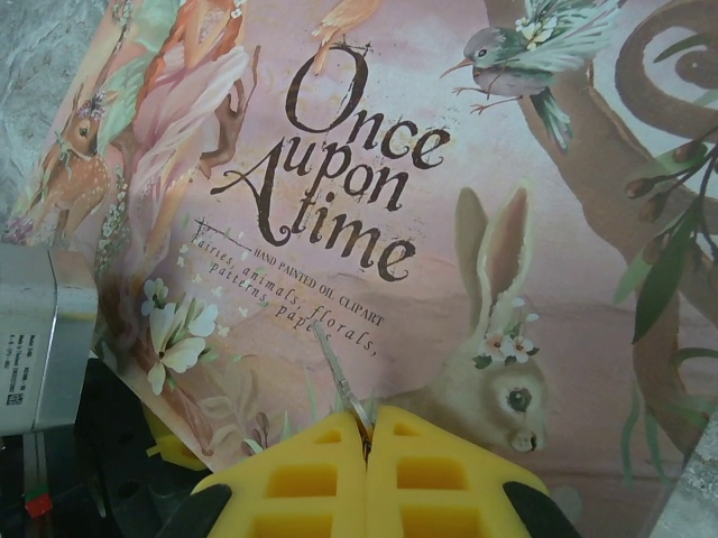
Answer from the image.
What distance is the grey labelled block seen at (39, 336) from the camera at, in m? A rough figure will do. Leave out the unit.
0.11
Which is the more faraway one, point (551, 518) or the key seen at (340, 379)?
key seen at (340, 379)
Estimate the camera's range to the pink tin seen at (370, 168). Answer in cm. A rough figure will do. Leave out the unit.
11
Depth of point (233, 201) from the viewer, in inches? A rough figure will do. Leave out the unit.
5
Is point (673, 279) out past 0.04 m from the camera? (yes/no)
Yes
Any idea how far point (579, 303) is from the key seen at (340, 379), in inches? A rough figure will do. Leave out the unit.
2
